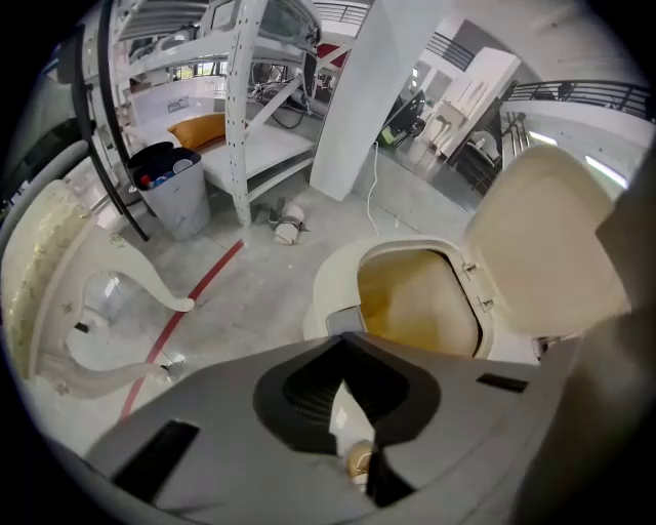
Prompt: How much farther off is pixel (441, 150) than pixel (313, 212), in centimeters?
Response: About 102.2 centimeters

Prompt: How much farther off is pixel (347, 161) than pixel (239, 164), in centimeters?
Response: About 29.8 centimeters

Prompt: Camera distance of pixel (306, 122), in centimeters?
Response: About 66.7 centimeters

